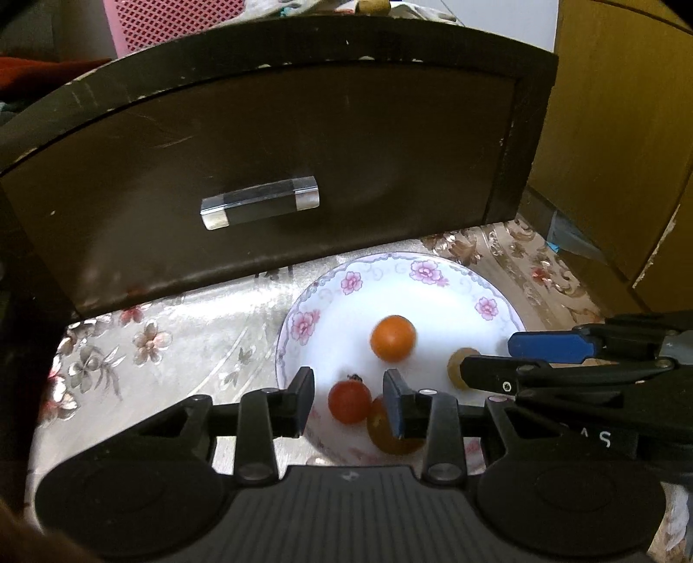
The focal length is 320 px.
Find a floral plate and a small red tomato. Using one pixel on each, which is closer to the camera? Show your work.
Floral plate: pixel (303, 303), depth: about 24.0 cm
Small red tomato: pixel (350, 402), depth: about 19.3 cm
Comparison: 19.3 < 24.0
Closer: small red tomato
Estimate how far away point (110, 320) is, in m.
0.254
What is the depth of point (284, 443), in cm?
20.4
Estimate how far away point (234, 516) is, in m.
0.044
